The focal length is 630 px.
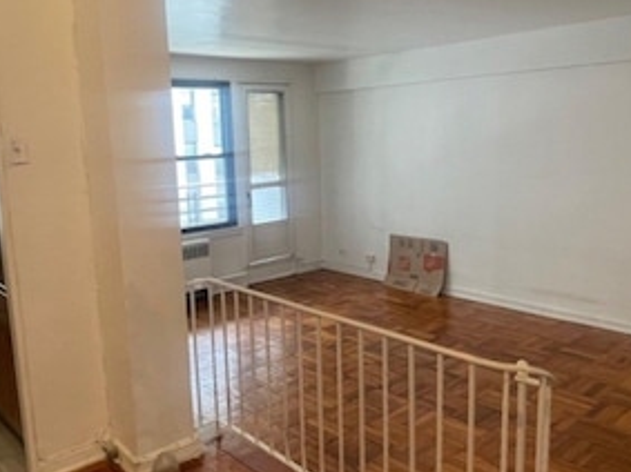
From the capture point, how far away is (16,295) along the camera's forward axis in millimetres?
2446

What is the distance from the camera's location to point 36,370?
252cm

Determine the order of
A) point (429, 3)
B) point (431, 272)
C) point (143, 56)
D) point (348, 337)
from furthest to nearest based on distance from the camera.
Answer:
1. point (431, 272)
2. point (348, 337)
3. point (429, 3)
4. point (143, 56)

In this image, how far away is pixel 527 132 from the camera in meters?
5.27

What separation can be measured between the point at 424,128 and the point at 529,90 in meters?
1.08

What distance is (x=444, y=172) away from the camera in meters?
5.92

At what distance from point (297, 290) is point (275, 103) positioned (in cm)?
199

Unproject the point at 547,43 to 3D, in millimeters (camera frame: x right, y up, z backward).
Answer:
(1723, 1416, -5022)

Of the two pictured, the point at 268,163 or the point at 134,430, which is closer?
the point at 134,430

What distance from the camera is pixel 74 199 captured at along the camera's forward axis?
2.57m

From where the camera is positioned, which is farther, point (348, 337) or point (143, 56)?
point (348, 337)

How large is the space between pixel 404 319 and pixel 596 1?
2.58m

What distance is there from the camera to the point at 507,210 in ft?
18.0

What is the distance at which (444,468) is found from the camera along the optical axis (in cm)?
269

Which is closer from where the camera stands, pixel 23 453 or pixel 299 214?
pixel 23 453

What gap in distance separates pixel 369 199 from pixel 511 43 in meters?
2.06

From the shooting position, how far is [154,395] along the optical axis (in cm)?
261

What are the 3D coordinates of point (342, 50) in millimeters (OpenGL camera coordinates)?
(222, 1640, -5916)

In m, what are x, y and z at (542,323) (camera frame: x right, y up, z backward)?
(1.78, -0.72, -5.04)

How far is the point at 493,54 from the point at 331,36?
4.43 ft

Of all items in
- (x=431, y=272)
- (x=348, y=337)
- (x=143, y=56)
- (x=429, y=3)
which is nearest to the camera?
(x=143, y=56)

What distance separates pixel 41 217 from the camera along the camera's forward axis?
2.48 metres

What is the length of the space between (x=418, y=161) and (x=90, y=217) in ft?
13.3
